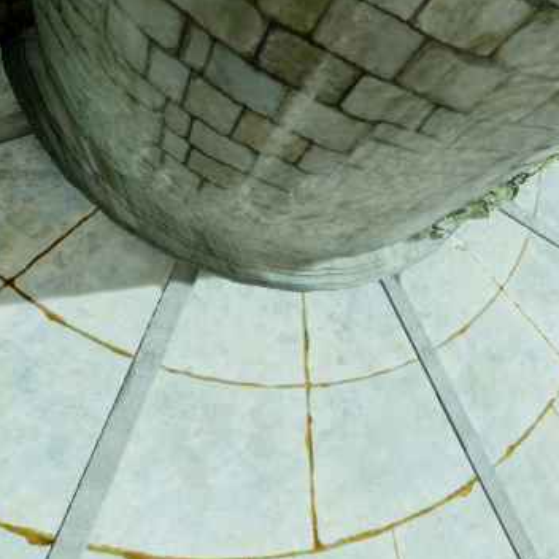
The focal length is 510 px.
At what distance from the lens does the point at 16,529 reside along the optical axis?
4.47 m

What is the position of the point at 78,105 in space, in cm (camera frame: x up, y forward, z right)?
(156, 458, -175)

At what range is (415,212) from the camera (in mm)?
4324

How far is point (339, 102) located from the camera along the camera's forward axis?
110 inches

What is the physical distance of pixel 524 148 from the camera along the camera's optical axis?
10.5ft

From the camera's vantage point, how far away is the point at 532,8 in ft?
6.34

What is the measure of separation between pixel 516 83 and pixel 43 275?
426 cm

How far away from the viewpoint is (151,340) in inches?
198

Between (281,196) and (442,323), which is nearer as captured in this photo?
(281,196)

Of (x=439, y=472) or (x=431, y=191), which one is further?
(x=439, y=472)

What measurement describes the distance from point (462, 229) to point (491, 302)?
3.34 ft

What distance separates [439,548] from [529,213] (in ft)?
14.5

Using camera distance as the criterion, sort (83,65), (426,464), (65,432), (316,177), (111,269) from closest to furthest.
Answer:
1. (316,177)
2. (83,65)
3. (65,432)
4. (111,269)
5. (426,464)

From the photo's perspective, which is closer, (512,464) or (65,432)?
(65,432)

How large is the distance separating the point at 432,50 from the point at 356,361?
3.91 m

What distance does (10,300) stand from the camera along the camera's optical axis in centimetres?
479

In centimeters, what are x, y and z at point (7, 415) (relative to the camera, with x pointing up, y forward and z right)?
(-105, 461, -215)

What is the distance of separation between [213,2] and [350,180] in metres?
1.58

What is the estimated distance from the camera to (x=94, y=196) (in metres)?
5.15

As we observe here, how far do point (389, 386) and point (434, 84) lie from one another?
389cm

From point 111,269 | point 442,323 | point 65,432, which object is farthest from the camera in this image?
point 442,323

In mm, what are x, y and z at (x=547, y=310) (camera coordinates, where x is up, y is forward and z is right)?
(-411, 6647, 3667)

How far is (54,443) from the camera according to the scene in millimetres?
4662
